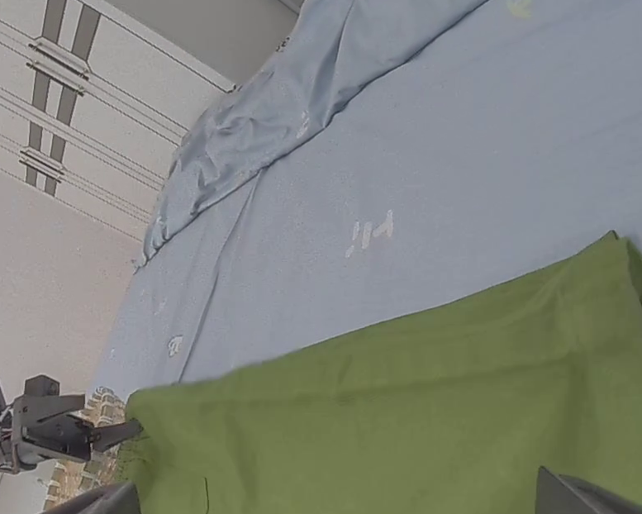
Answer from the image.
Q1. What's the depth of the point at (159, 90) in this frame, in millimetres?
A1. Maybe 1352 mm.

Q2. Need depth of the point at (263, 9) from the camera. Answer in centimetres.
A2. The point at (263, 9) sits about 142.7 cm away.

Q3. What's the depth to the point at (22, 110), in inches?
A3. About 62.1 in.

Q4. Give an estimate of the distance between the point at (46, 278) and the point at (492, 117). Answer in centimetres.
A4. Roughly 339.8 cm.

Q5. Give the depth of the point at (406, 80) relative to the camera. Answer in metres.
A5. Roughly 0.410 m.

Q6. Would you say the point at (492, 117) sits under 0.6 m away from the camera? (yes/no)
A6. yes

